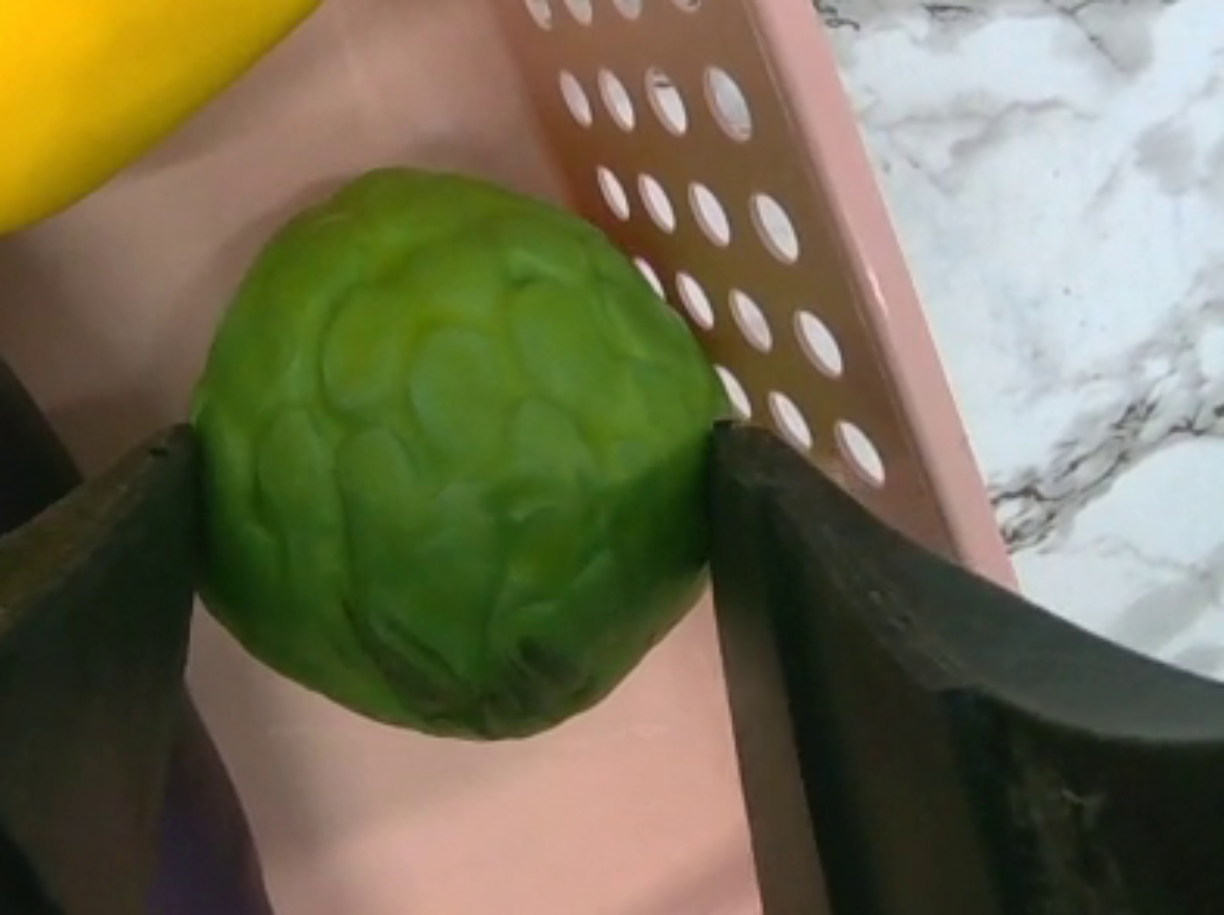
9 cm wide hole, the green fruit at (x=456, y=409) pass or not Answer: yes
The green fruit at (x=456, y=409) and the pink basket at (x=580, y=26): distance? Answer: 5.7 cm
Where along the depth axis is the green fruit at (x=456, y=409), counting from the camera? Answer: 13.1 cm
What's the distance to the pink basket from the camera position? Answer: 15.9 cm
